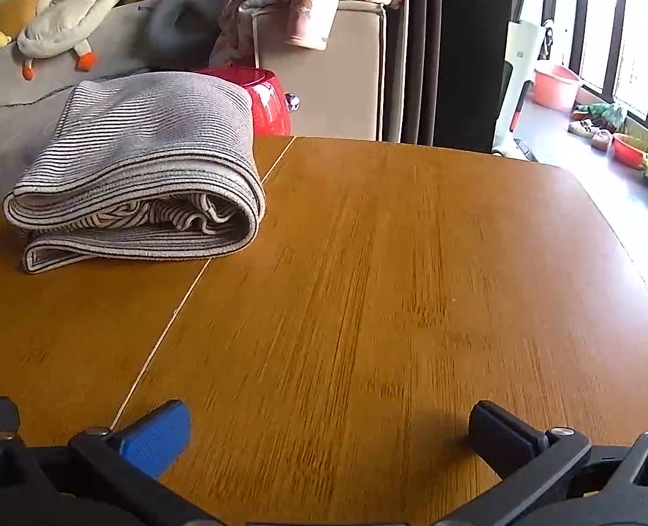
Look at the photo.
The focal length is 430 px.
which one is more distant the red pot at <266, 100> or point <304, 157>
=> The red pot at <266, 100> is further.
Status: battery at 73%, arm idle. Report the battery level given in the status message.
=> 73%
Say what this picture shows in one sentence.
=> A folded striped cloth lies on a wooden table in a home, with black gripper jaws visible at the bottom of the view.
Can you tell how far point <210, 257> is from the camera, in cm? Roughly is fine.
=> Estimated at 24 cm.
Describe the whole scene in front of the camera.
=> A brown wooden table fills most of the view, with a folded striped cloth on its left side and dark gripper jaws at the bottom edge. Behind it are a grey seat with a plush toy, a shiny red object and a dark curtain. At the upper right, a bright area by the windows has a pink basin, some shoes and a red container on the floor.
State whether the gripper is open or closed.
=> It is open.
Of the two, point <511, 62> and point <134, 287>, which one is farther back?
=> It's point <511, 62>.
Need depth of point <96, 222> from the camera. Use cm. Roughly is fine.
=> The depth is 23 cm.
